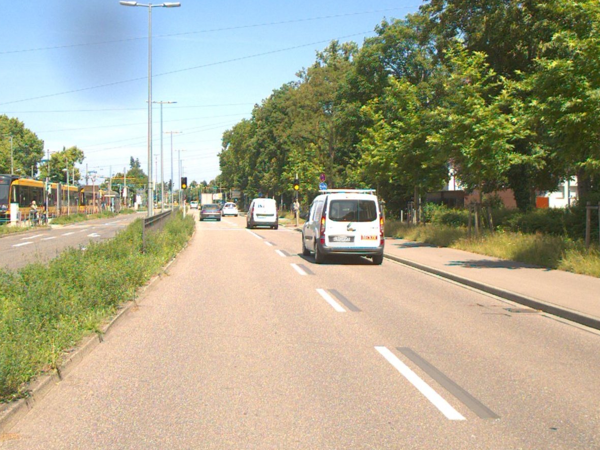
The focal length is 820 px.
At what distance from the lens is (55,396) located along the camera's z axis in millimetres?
6418

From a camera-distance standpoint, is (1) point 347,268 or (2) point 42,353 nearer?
(2) point 42,353

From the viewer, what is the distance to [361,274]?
18.2m

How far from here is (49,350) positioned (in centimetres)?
694

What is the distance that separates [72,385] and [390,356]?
3.28 m

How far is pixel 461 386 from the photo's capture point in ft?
23.4

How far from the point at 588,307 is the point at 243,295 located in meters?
5.34

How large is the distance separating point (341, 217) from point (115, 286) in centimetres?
1079

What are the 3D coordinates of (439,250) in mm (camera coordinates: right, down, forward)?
(4117, 723, 24558)

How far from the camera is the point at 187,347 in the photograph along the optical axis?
8.72 m

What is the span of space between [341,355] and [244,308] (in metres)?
3.76

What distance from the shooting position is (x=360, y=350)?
8.79 metres

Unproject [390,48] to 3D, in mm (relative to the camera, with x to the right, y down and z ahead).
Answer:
(5930, -11084, 54118)

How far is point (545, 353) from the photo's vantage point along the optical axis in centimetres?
887

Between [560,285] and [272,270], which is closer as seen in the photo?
[560,285]

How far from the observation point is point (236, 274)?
17.4 meters

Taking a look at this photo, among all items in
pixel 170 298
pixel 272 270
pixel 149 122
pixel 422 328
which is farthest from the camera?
pixel 149 122

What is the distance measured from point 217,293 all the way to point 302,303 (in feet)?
6.06

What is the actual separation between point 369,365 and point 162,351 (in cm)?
211

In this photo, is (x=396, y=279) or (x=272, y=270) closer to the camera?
(x=396, y=279)

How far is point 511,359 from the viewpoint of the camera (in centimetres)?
859

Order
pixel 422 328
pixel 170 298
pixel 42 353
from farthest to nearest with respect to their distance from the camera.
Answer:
pixel 170 298 > pixel 422 328 > pixel 42 353

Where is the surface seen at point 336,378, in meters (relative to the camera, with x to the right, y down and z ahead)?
(0.33, 1.31, 7.34)
